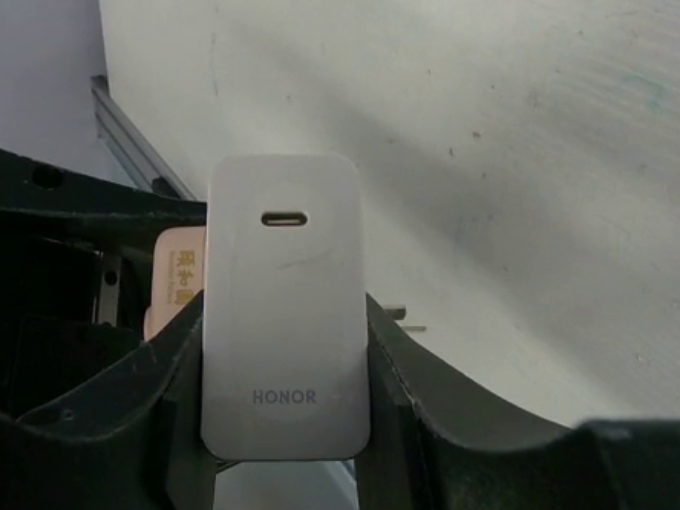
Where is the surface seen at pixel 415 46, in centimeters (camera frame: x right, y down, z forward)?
(3.0, -8.3, 23.9)

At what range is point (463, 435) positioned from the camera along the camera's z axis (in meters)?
0.063

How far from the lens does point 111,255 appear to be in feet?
0.686

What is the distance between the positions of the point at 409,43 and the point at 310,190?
151mm

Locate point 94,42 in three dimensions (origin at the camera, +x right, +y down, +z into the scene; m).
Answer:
(-0.265, -0.229, 0.619)

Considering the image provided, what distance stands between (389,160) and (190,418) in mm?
198

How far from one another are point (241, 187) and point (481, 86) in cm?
13.6

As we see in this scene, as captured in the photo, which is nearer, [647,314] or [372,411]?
[372,411]

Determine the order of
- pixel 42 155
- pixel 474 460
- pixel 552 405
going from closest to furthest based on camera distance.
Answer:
1. pixel 474 460
2. pixel 552 405
3. pixel 42 155

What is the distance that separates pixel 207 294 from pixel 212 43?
325mm

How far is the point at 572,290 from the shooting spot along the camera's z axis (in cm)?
21.6

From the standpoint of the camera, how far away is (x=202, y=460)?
109mm

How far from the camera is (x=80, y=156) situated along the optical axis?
0.689 m

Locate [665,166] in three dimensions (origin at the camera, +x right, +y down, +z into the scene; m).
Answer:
(0.092, -0.025, 0.175)

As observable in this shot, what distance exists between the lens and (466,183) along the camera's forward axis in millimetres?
241

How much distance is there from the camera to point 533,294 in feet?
0.756

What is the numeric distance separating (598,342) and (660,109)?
0.082 m

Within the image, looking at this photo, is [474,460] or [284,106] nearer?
[474,460]

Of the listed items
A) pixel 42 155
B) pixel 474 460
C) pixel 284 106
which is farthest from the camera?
pixel 42 155

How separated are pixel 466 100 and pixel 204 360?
16.0cm

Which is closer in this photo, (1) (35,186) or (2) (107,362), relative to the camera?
(1) (35,186)

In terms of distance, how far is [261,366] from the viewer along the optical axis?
105 millimetres

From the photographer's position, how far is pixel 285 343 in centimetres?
10.6
